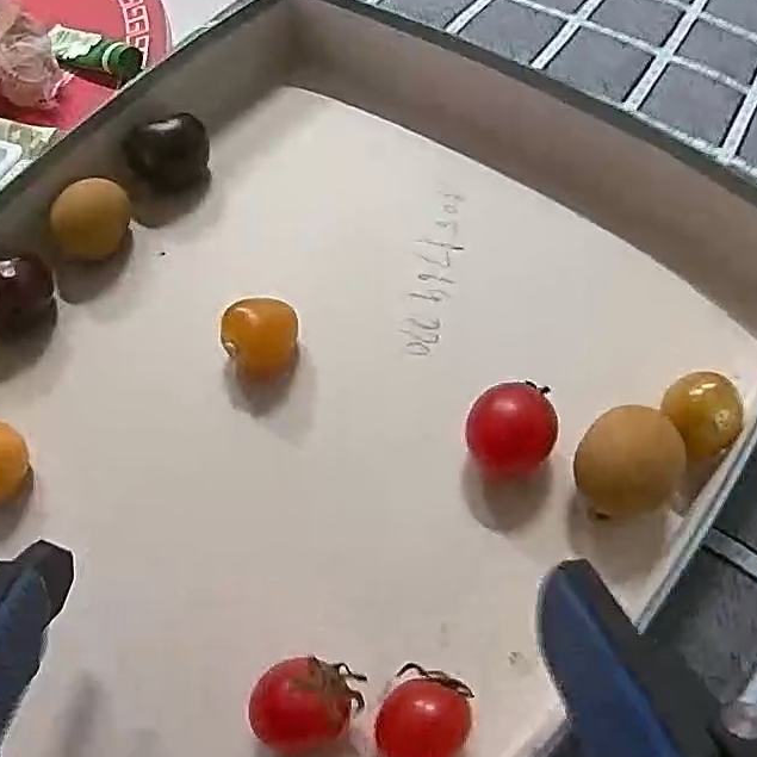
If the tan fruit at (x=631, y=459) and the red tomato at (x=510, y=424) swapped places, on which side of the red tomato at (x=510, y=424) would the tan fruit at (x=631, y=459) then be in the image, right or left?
left

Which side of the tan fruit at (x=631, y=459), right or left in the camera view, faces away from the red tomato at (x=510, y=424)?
right

